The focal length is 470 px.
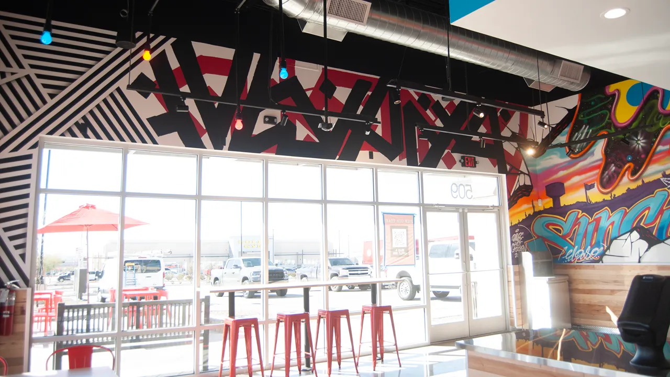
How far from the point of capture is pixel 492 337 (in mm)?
3240

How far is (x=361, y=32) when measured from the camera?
533 cm

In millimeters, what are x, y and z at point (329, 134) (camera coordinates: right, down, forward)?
(-82, -796, 6914)

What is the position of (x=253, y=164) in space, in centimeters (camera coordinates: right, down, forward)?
(-113, -33, 642)

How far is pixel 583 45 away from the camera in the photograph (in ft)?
12.4

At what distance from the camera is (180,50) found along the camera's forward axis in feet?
19.2

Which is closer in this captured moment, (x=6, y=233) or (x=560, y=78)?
(x=6, y=233)

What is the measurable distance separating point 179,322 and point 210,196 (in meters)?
1.59

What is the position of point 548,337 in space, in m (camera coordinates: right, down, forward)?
(1.42, 0.99, 3.09)

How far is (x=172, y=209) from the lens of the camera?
19.3 ft

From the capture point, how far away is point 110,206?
5.52m

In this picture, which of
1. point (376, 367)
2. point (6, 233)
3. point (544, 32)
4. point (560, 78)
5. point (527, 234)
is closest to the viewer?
point (544, 32)

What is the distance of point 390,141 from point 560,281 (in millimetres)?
3969

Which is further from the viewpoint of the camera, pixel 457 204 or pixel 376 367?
pixel 457 204

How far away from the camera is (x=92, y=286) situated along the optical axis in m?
5.34

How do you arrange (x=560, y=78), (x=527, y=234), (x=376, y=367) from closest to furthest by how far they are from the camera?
(x=376, y=367) → (x=560, y=78) → (x=527, y=234)

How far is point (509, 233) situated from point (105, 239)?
22.0 feet

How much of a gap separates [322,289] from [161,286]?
2205 millimetres

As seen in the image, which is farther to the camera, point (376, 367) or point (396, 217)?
point (396, 217)

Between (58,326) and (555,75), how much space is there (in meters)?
7.44

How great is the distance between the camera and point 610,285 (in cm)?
772

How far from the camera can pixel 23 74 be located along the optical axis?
16.4ft

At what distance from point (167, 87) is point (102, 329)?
2951 mm
